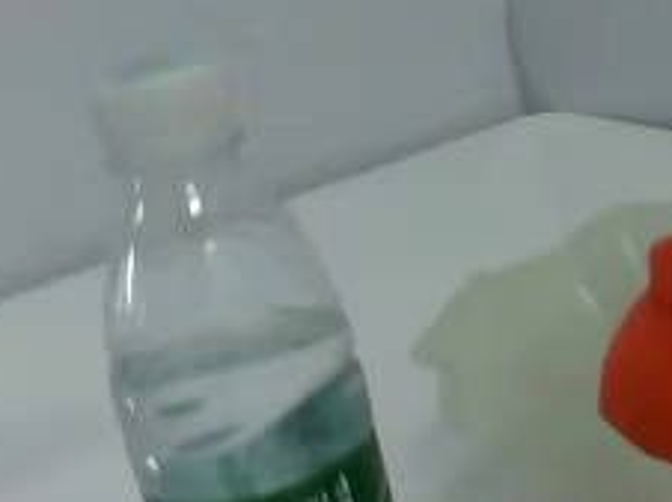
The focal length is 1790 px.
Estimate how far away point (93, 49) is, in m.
0.938
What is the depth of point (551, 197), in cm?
88.7
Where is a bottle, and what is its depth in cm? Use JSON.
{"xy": [245, 408], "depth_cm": 41.6}
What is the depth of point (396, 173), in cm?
100.1
